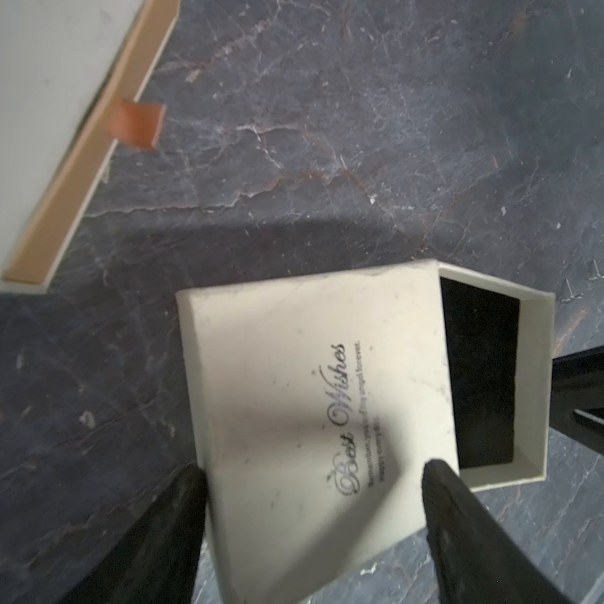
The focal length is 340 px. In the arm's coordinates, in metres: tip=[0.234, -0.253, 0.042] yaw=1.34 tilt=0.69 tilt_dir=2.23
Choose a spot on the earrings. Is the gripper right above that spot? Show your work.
Earrings: pixel (570, 293)
Where the gripper would land: (312, 484)
Error right in the image: about 0.196 m
Error up in the image: about 0.056 m
Image right, in the arm's axes = (cos(yaw), sin(yaw)) = (cos(1.34), sin(1.34)) = (0.229, 0.973)
Image up, in the arm's axes = (-sin(yaw), cos(yaw)) = (-0.973, 0.229)
Move = error right * image right + error up * image up = 0.196 * (0.229, 0.973) + 0.056 * (-0.973, 0.229) = (-0.010, 0.204) m
Target = tip + move = (0.234, -0.253) + (-0.010, 0.204) = (0.224, -0.049) m
Length of the move = sqrt((-0.010)^2 + 0.204^2) = 0.204 m
Lined up (within 0.02 m)? 0.204 >= 0.02, so no
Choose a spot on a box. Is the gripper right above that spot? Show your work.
Box: pixel (297, 387)
Where the gripper would land: (312, 484)
Error right in the image: about -0.009 m
Error up in the image: about 0.028 m
Image right, in the arm's axes = (cos(yaw), sin(yaw)) = (cos(1.34), sin(1.34)) = (0.229, 0.973)
Image up, in the arm's axes = (-sin(yaw), cos(yaw)) = (-0.973, 0.229)
Move = error right * image right + error up * image up = -0.009 * (0.229, 0.973) + 0.028 * (-0.973, 0.229) = (-0.029, -0.002) m
Target = tip + move = (0.234, -0.253) + (-0.029, -0.002) = (0.205, -0.255) m
Length of the move = sqrt((-0.029)^2 + (-0.002)^2) = 0.029 m
Lined up (within 0.02 m)? 0.029 >= 0.02, so no
